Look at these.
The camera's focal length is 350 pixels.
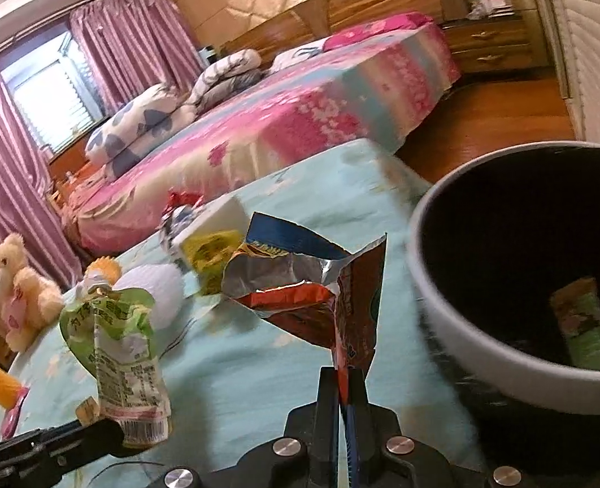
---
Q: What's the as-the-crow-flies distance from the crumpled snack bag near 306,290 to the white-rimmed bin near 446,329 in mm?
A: Roughly 68 mm.
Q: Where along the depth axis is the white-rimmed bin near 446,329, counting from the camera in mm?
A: Somewhere near 134 mm.
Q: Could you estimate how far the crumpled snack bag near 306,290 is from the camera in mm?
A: Depth: 108 mm.
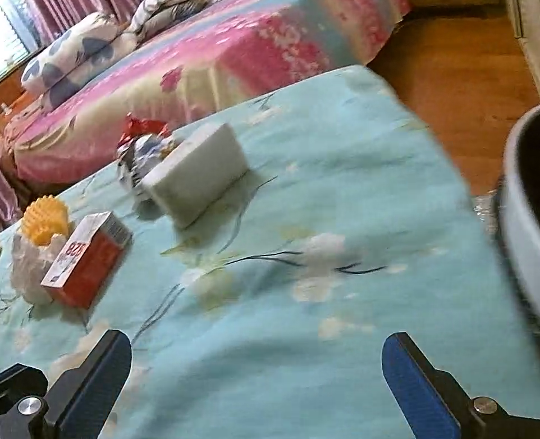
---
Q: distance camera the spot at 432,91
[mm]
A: I'd say 1102 mm.
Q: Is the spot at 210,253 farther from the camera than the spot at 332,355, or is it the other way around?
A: The spot at 210,253 lies farther out.
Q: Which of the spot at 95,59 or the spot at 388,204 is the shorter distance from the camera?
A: The spot at 388,204 is nearer.
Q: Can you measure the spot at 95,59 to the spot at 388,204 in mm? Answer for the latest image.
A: Approximately 1780 mm.
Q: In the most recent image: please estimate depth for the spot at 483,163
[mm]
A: Its depth is about 796 mm.
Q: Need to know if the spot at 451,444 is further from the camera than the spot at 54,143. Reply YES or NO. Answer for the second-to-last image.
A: NO.
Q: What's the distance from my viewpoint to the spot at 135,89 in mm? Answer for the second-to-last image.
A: About 2518 mm from the camera.
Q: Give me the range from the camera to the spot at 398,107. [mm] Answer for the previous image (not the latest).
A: 1161 mm from the camera.
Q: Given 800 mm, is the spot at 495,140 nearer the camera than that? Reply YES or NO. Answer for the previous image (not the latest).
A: NO.
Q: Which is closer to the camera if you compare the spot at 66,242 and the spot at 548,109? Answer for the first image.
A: the spot at 548,109
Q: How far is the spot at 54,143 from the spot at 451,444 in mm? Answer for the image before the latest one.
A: Somewhere around 3343 mm.
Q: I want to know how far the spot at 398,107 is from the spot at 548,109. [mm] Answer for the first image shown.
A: Estimated: 764 mm.
